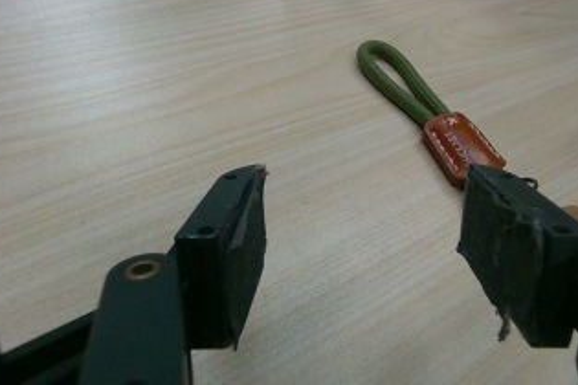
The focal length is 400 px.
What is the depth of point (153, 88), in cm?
17.6
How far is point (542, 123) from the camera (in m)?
0.209
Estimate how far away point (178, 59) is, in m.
0.192
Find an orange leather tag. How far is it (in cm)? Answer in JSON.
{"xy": [459, 145], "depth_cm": 17.1}
